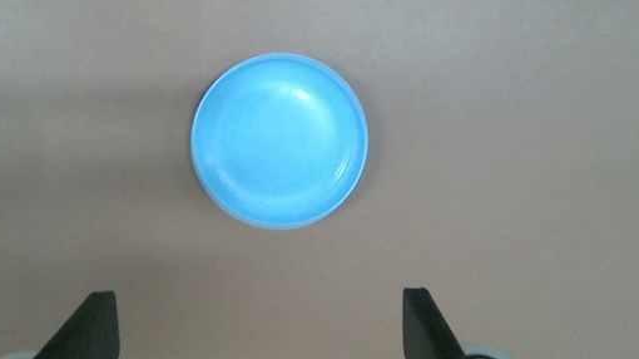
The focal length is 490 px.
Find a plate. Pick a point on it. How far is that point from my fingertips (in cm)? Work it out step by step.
Where the fingertips would meet: pixel (260, 298), depth ≈ 16.4 cm
Plate: pixel (280, 128), depth ≈ 55.3 cm
Ahead = object depth - fingertip depth = 55.3 - 16.4 = 38.9 cm
Right of the fingertips ≈ -0.3 cm
Down from the fingertips ≈ -5.1 cm
Distance = sqrt(ahead^2 + right^2 + down^2) = sqrt(38.9^2 + (-0.3)^2 + (-5.1)^2) = 39.2 cm
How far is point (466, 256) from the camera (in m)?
0.582
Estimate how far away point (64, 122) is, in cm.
56.6
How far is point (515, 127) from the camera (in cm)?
55.7
